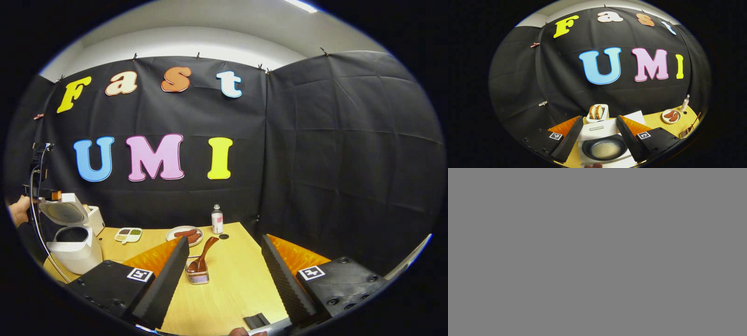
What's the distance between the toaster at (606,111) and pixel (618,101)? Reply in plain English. approx 186 millimeters
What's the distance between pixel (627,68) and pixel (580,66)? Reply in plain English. approx 363 millimeters
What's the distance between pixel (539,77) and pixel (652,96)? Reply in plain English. approx 1116 millimeters
